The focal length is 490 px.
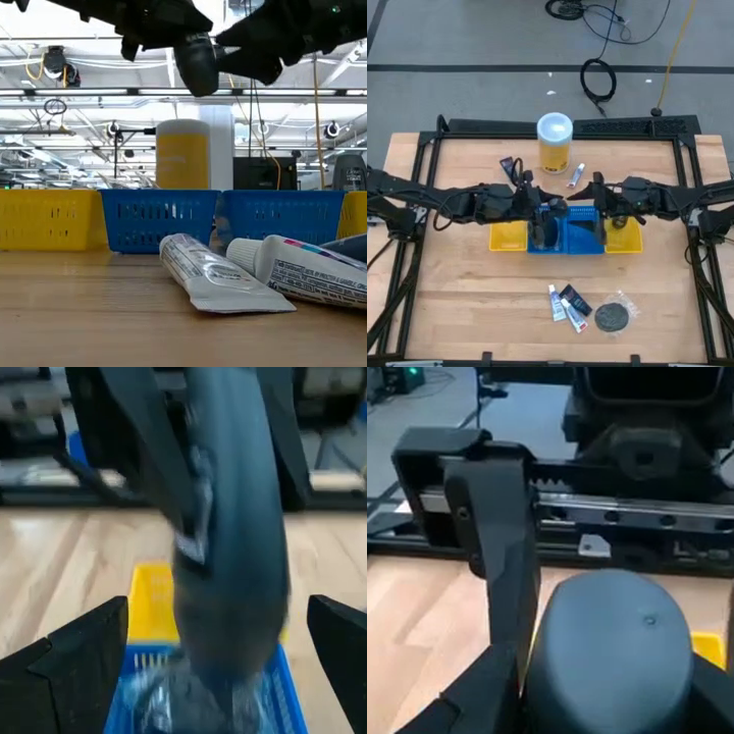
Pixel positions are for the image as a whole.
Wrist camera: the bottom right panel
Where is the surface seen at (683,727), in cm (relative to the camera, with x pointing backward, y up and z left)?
(-7.8, -2.9, -2.2)

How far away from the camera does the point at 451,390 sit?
15.272 ft

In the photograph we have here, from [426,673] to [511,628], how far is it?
33.6cm

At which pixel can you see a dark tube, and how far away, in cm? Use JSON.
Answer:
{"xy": [604, 670], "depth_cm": 7.3}

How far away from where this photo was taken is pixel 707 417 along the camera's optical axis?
6.59 inches

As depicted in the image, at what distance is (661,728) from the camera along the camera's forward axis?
69 millimetres

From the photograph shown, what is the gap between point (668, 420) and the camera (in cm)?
16.9

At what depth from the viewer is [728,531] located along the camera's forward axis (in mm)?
176

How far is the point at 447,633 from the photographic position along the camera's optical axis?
19.43 inches

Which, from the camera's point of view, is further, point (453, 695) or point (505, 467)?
point (505, 467)

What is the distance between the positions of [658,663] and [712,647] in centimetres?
33.3

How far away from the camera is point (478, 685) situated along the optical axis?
79mm

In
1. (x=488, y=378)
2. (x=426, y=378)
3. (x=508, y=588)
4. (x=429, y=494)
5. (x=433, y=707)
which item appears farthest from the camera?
(x=426, y=378)

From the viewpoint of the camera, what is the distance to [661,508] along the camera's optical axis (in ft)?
0.572

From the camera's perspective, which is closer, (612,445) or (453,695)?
(453,695)

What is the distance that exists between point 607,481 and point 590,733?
0.122m

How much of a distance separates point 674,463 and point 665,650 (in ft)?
0.337

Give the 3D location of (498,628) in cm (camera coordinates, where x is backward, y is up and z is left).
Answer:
(-14.2, -2.3, 1.5)
